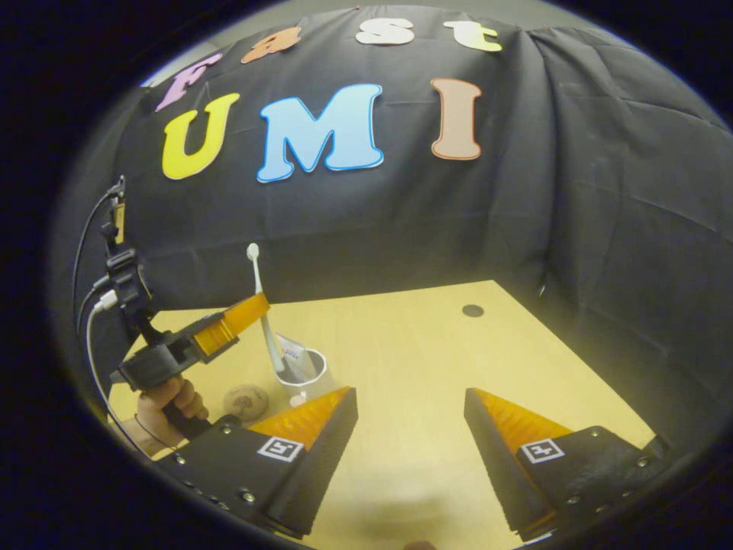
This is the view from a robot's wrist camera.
Please give distance of pixel (x=531, y=405) from the cup @ (x=304, y=376). A rough figure will do.
That's roughly 34 cm.

How far away does pixel (x=555, y=186) sit from the point where this was shot? A rough figure will do.
Pixel (x=555, y=186) sits about 55 cm away.

How distant is pixel (x=475, y=137) from pixel (x=555, y=186)? A rough figure will do.
Around 31 cm, point to point.

